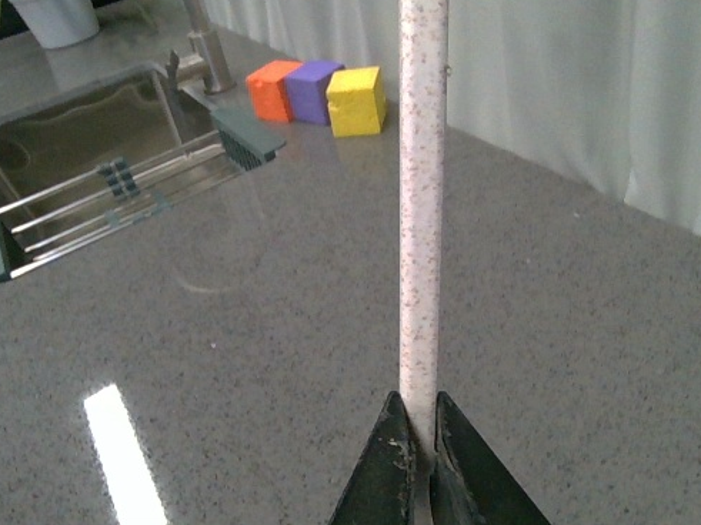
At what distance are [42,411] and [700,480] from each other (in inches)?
18.25

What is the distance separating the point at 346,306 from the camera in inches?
18.87

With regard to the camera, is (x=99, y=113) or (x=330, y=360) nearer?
(x=330, y=360)

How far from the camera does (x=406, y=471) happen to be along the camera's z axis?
3.00 inches

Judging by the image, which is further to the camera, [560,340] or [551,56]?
[551,56]

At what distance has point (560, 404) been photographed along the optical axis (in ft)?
1.19

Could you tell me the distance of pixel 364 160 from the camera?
26.61 inches

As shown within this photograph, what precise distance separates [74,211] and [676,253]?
0.72 metres

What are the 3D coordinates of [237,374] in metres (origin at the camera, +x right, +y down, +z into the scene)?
(-0.088, 0.087, 0.439)

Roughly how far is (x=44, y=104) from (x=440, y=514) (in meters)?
1.20

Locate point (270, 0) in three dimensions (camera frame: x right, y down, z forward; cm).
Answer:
(-13.8, -45.3, 99.7)

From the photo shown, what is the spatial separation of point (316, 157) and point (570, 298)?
14.91 inches

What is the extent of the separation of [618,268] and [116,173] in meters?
0.69

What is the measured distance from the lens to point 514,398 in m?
0.37

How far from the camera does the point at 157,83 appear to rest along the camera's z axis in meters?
1.08

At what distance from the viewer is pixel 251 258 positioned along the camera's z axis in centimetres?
56.2

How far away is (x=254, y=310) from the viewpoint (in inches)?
19.58

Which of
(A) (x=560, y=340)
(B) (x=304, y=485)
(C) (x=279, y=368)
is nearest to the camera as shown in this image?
(B) (x=304, y=485)

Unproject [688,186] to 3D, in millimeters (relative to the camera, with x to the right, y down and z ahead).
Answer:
(281, -63, 469)

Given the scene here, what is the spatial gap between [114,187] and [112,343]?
36.4 cm

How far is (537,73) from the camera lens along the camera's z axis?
549mm

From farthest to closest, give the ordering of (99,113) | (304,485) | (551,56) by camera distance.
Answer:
(99,113), (551,56), (304,485)
